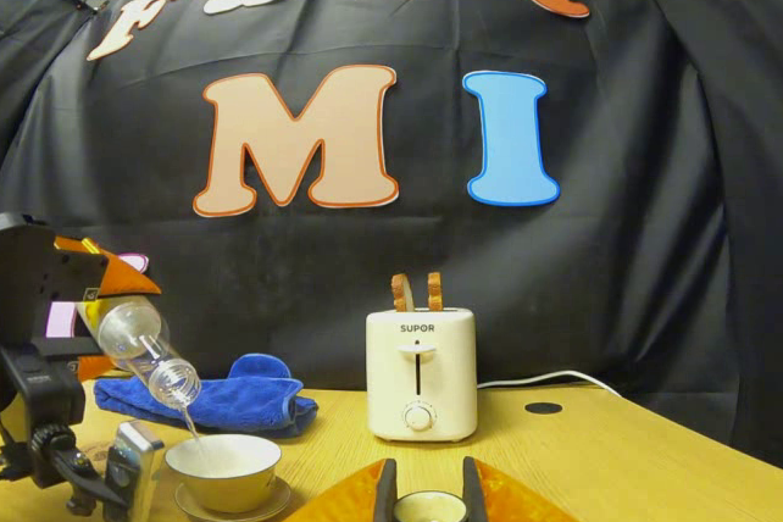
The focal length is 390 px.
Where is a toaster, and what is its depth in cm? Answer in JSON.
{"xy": [421, 372], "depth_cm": 41.2}
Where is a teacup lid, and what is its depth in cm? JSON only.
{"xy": [429, 514], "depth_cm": 11.5}
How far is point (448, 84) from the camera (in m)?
0.653
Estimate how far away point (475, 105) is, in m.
0.654
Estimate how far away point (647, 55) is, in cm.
61.0
